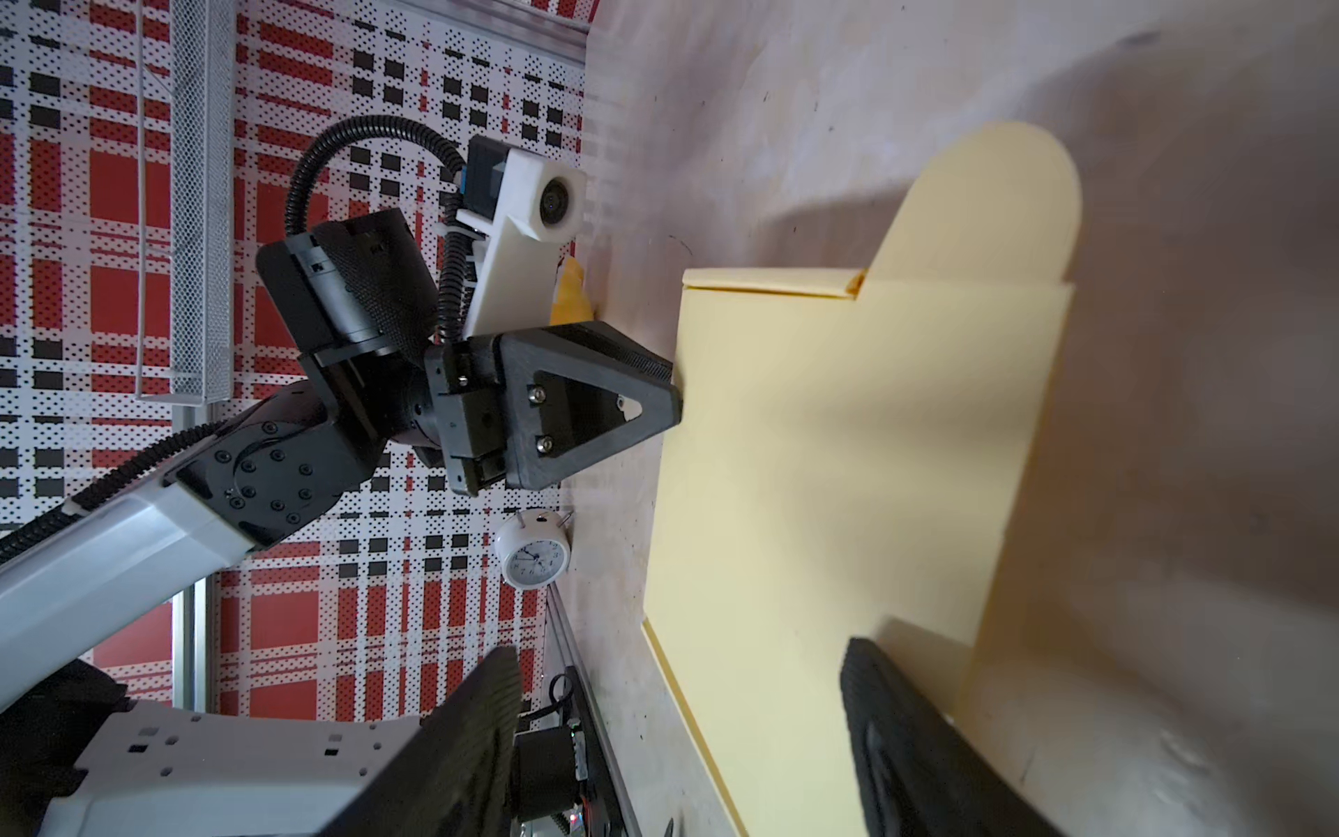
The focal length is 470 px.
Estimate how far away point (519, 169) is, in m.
0.20
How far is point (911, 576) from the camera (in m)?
0.09
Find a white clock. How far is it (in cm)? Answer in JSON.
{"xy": [532, 547], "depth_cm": 56.8}
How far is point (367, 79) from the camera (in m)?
0.61
